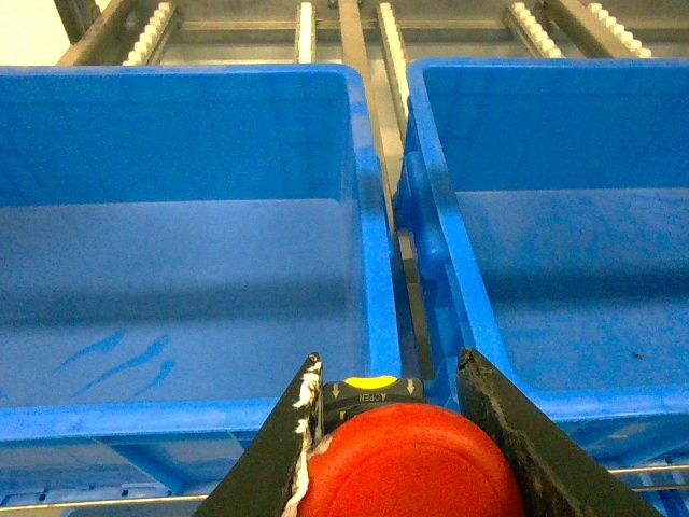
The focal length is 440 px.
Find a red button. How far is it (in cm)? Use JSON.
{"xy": [403, 460], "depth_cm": 6.5}
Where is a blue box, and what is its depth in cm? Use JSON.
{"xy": [195, 239], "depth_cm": 46.2}
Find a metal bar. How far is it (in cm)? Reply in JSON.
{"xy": [577, 22], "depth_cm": 84.6}
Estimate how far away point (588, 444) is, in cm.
27.1
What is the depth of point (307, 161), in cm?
45.1
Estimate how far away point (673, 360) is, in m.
0.395
